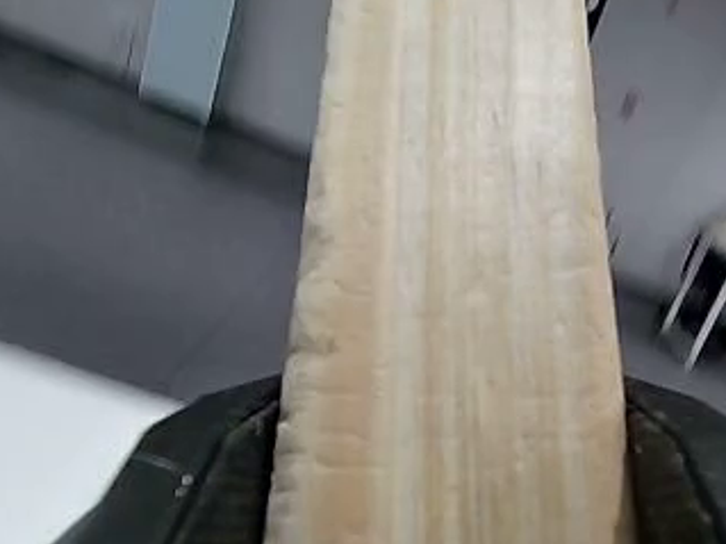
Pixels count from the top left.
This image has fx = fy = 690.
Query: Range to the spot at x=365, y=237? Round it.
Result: 0.09 meters
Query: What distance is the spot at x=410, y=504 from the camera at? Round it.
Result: 0.07 meters
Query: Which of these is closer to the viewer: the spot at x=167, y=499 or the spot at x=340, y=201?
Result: the spot at x=167, y=499
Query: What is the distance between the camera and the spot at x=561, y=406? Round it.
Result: 0.08 meters
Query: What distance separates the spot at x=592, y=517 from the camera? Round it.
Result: 0.07 meters
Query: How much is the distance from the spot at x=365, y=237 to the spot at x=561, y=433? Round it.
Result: 0.03 meters
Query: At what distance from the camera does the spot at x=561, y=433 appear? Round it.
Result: 0.07 meters
